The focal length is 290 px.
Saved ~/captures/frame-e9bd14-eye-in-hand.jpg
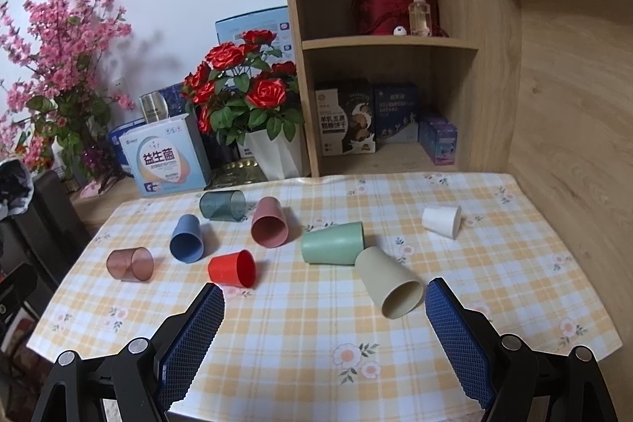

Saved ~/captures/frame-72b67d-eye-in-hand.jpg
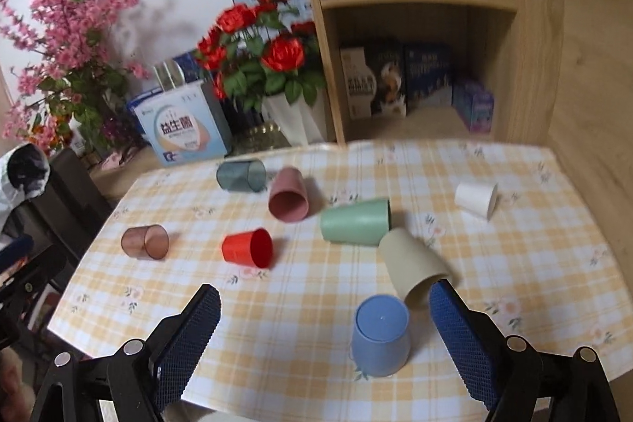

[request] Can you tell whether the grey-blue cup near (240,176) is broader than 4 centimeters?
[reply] yep
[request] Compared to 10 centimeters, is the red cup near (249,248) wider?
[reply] nope
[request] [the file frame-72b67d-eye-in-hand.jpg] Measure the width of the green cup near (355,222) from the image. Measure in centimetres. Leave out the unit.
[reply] 6.5
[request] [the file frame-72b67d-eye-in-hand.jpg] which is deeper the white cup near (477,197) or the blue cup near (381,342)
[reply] white cup
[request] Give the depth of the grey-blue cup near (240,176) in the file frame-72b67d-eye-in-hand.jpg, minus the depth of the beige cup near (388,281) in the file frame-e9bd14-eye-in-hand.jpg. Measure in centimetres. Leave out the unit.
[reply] 20.2
